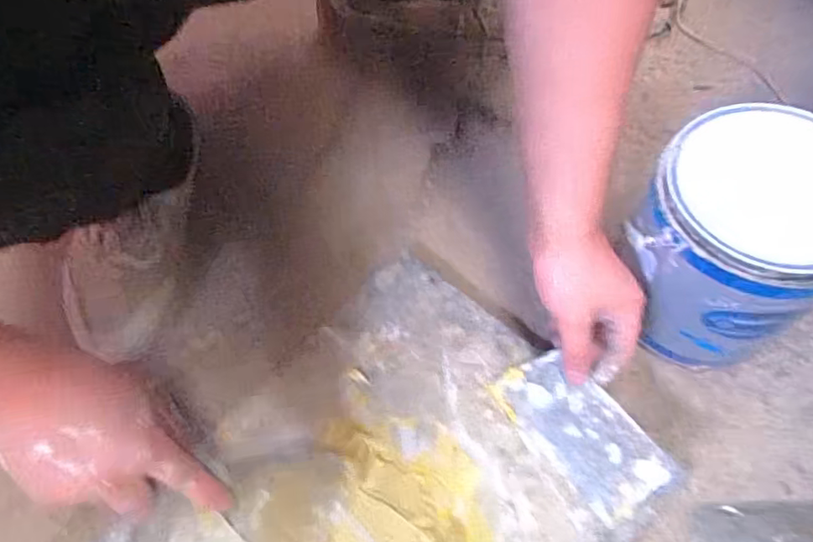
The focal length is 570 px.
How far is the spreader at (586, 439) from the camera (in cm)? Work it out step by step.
Edge pixels: (514, 368), (647, 504)
Physical size ≈ 15.5 cm
Size in pixels = √((647 - 514)² + (504 - 368)²) = 190 px
Distance = focal length × physical size / size in pixels = 570 × 15.5 / 190 = 46.5 cm
